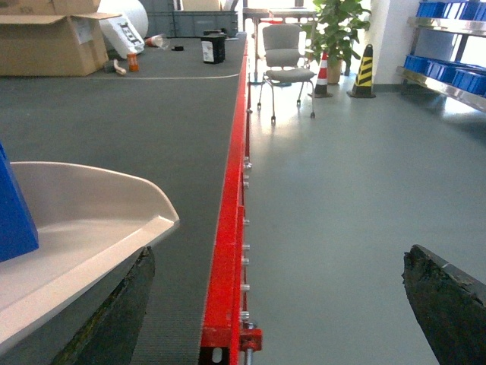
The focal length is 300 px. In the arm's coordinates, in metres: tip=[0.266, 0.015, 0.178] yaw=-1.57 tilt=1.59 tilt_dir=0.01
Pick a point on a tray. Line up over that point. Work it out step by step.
Tray: pixel (91, 227)
Where the gripper would land: below the image
Gap right in the image ≈ -0.144 m
Gap up in the image ≈ 0.124 m
Image right, in the arm's axes = (cos(yaw), sin(yaw)) = (cos(-1.57), sin(-1.57)) = (0.001, -1.000)
Image up, in the arm's axes = (-sin(yaw), cos(yaw)) = (1.000, 0.001)
Move = gap right × image right + gap up × image up = -0.144 × (0.001, -1.000) + 0.124 × (1.000, 0.001) = (0.124, 0.144) m
Goal = tip + move = (0.266, 0.015) + (0.124, 0.144) = (0.390, 0.159) m
Distance to move = √(0.124² + 0.144²) = 0.190 m
Lined up before the move (within 0.02 m)? 0.190 ≥ 0.02, so no
